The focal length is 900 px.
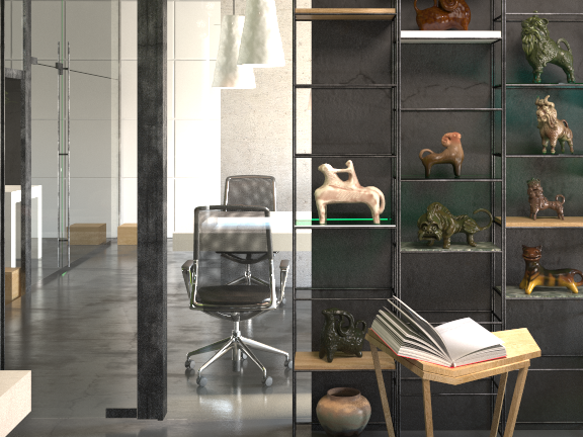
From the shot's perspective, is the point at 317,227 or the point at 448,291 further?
the point at 448,291

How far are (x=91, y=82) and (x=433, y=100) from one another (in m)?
1.74

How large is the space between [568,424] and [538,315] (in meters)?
0.57

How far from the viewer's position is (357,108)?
4442 millimetres

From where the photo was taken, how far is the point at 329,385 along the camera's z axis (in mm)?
4601

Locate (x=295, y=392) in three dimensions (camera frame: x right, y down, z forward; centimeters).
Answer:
(2, 86, 460)

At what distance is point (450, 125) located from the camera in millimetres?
4436

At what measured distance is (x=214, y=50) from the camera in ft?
14.8

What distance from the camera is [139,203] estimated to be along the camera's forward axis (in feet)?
15.1

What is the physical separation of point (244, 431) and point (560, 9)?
2.64 m

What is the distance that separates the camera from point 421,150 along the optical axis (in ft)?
14.6

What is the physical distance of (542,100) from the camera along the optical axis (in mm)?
4177

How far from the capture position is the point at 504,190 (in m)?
4.19

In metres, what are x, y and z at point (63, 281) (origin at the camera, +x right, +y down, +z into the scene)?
(-1.16, 0.31, 4.68)

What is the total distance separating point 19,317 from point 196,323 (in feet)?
2.97

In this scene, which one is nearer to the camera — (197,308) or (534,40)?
(534,40)

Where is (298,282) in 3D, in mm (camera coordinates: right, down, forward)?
(36, 322, 4614)

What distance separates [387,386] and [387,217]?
0.85 m

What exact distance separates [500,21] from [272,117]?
4.09ft

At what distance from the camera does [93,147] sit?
4600 mm

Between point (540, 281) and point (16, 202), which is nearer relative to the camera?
point (540, 281)
